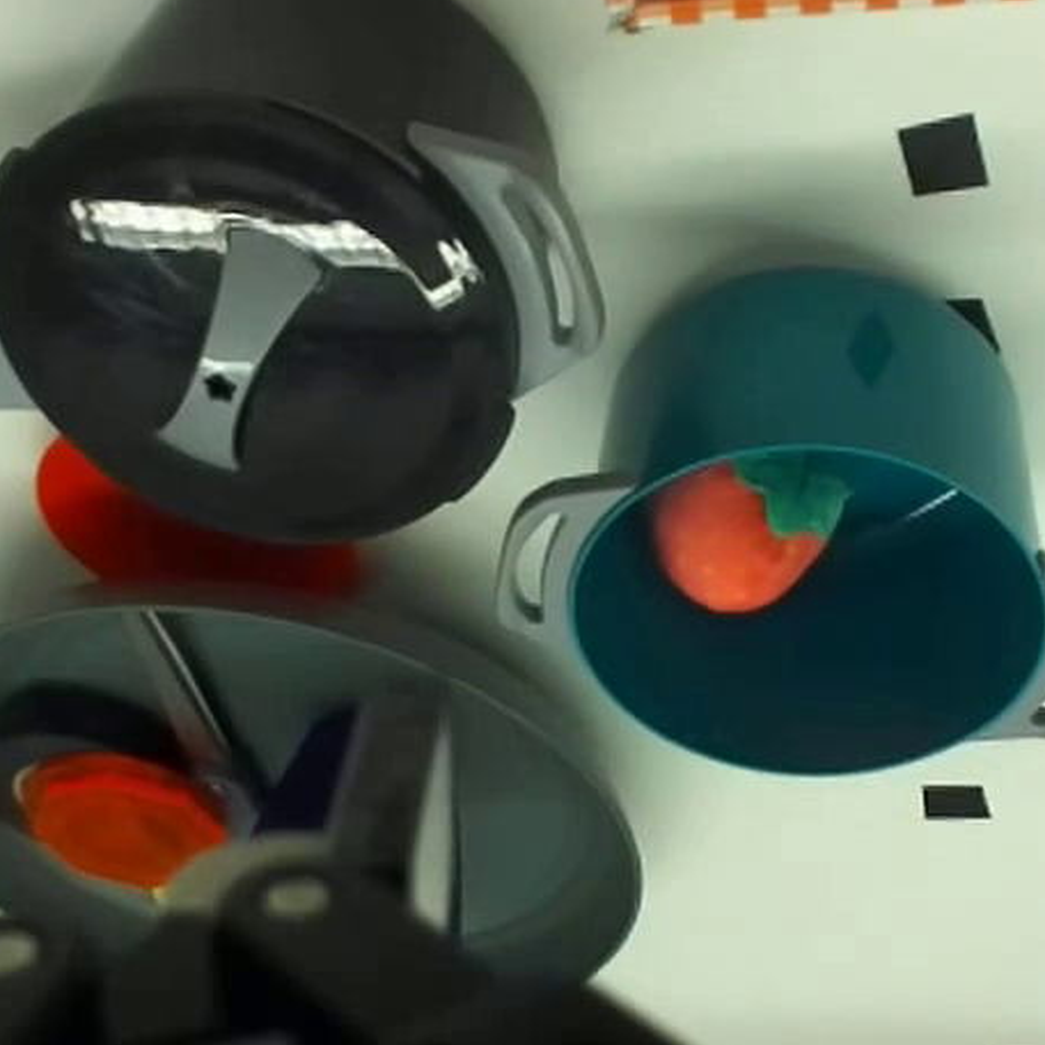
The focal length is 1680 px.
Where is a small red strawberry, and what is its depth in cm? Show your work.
Position in the image: (725, 546)
Edges: (649, 537), (833, 537)
Span in pixels = 833 − 649 = 184 px
Actual span ≈ 4.7 cm
Distance from the camera = focal length × actual span ÷ span in pixels = 1680 × 4.7 ÷ 184 = 42.9 cm
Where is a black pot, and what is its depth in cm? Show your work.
Position in the image: (342, 35)
Edges: (56, 128), (411, 521)
Span in pixels = √((411 − 56)² + (521 − 128)²) = 530 px
Actual span ≈ 11.0 cm
Distance from the camera = focal length × actual span ÷ span in pixels = 1680 × 11.0 ÷ 530 = 34.9 cm
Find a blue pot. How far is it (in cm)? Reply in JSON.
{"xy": [816, 374], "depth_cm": 38.2}
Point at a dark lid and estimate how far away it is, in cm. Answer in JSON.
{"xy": [349, 374], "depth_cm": 34.6}
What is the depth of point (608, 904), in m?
0.571
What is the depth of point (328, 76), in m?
0.325
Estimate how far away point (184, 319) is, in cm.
34.2
